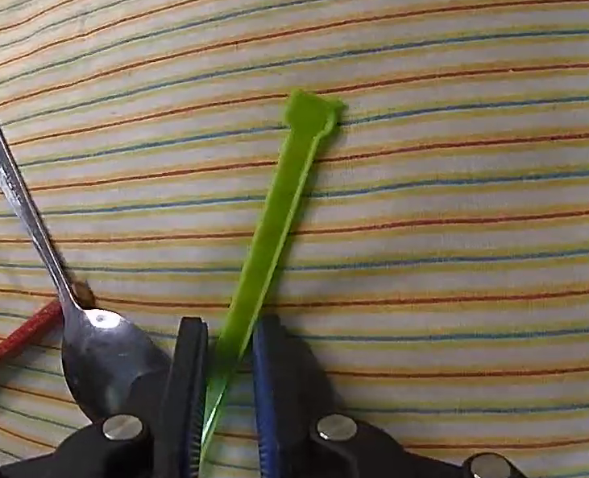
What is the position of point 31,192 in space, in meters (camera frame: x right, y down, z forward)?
(-0.092, -0.015, 0.157)

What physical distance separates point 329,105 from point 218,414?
0.087 metres

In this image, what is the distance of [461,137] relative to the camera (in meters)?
0.116

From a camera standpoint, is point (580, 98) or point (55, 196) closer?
point (580, 98)

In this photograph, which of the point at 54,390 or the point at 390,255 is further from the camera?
the point at 54,390

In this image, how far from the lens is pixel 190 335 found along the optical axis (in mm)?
113

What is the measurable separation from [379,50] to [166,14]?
0.233 feet

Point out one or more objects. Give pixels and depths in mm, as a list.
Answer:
- green plastic spoon (271, 225): 126 mm

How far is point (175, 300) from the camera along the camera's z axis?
0.444 ft

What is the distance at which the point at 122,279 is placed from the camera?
14.1cm

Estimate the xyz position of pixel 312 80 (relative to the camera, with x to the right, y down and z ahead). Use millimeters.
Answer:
(5, -42, 129)

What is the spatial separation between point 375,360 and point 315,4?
9.7cm

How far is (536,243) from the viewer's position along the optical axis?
0.109 metres

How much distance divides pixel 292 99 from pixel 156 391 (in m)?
0.080

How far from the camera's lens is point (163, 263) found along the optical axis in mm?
137

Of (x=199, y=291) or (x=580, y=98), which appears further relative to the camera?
(x=199, y=291)

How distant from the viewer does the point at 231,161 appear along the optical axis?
134mm

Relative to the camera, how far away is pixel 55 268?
0.148m
